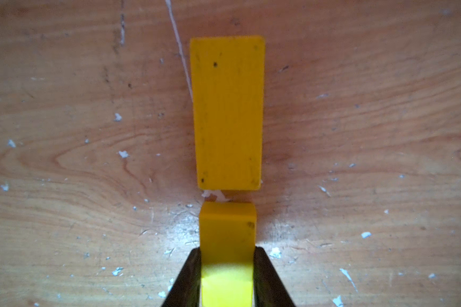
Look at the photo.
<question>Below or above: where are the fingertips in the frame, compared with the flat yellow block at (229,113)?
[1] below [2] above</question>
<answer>1</answer>
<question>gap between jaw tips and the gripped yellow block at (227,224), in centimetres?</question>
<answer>2 cm</answer>
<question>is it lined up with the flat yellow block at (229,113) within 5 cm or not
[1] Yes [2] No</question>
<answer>2</answer>
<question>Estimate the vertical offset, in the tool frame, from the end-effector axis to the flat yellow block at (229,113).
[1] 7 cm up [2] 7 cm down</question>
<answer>1</answer>
